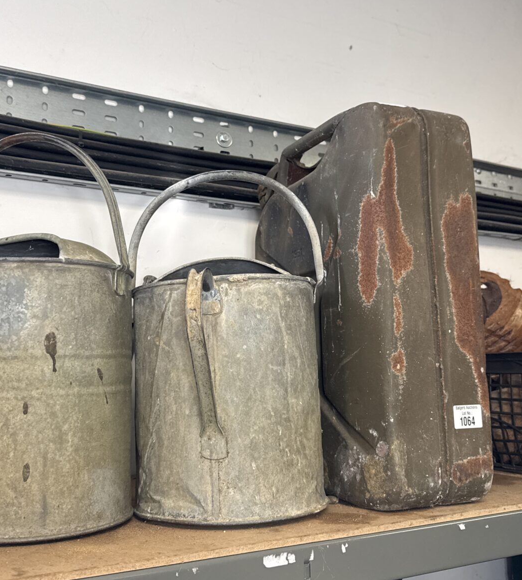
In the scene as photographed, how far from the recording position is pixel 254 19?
1.52 metres

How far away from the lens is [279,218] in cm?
125

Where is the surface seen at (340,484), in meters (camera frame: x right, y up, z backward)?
(0.12, -0.30, -1.02)

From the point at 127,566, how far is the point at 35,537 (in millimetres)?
167

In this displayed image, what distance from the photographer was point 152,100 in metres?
1.32

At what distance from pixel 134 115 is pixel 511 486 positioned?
0.98 metres

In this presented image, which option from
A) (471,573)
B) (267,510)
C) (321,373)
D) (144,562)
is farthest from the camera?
(471,573)

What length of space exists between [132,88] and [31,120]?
243 millimetres

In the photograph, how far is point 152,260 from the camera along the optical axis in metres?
1.32

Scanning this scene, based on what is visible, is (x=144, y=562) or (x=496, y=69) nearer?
(x=144, y=562)

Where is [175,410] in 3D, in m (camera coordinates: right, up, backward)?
(-0.12, -0.16, -0.90)

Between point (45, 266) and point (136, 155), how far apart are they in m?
0.49

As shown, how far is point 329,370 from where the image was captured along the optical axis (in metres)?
1.06

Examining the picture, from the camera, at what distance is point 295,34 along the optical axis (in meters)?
1.58

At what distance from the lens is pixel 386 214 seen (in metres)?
0.98

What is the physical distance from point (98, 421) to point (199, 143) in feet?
2.31

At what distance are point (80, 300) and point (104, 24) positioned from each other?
724mm

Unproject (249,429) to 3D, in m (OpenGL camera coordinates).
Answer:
(-0.02, -0.18, -0.88)

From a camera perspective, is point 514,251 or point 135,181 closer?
point 135,181

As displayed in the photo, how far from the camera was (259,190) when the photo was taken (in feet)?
4.52

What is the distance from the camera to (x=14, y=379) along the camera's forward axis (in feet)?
2.66

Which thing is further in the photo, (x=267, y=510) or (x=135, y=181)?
(x=135, y=181)

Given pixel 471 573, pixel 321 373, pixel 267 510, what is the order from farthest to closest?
pixel 471 573 → pixel 321 373 → pixel 267 510
